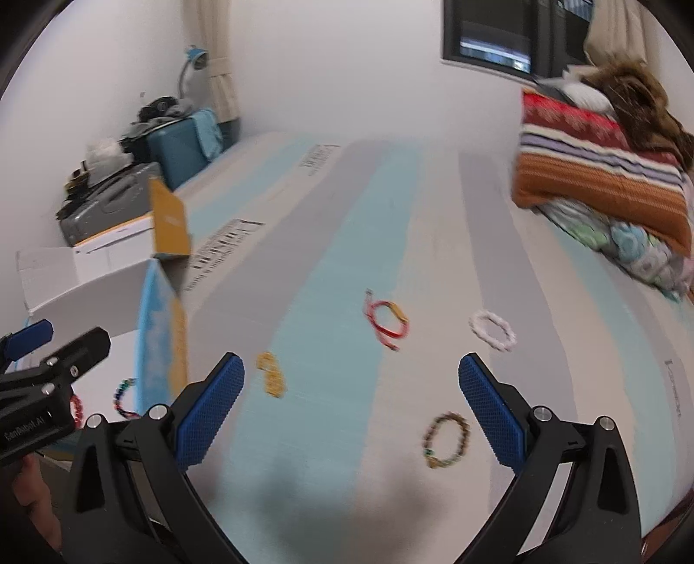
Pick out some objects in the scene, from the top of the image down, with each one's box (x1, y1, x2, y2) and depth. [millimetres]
1. blue suitcase: [145, 117, 208, 190], 801 mm
2. red string bracelet: [363, 289, 409, 351], 402 mm
3. white beaded bracelet: [468, 310, 517, 352], 368 mm
4. gold bracelet: [256, 351, 286, 398], 300 mm
5. brown beaded bracelet: [422, 412, 469, 469], 228 mm

